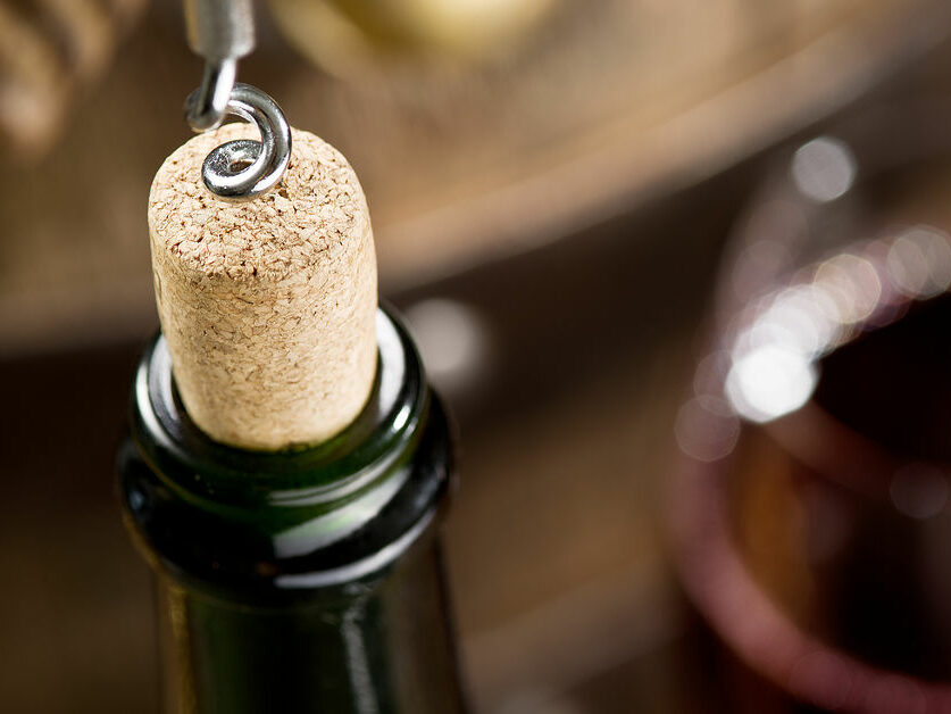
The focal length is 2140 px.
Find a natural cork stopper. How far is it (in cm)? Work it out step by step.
Pixel: (267, 296)
Opposite edges: (241, 124), (289, 447)
Apparent size = √((289 - 241)² + (447 - 124)²) = 327 px
True size ≈ 2.9 cm
Depth = focal length × true size / apparent size = 2140 × 2.9 / 327 = 19.0 cm
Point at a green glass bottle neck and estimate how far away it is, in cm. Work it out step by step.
Pixel: (288, 488)
Opposite edges: (127, 507), (450, 462)
Apparent size = √((450 - 127)² + (507 - 462)²) = 326 px
True size ≈ 3.1 cm
Depth = focal length × true size / apparent size = 2140 × 3.1 / 326 = 20.3 cm
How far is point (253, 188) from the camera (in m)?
0.184
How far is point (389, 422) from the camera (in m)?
0.204
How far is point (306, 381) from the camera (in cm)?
19.8
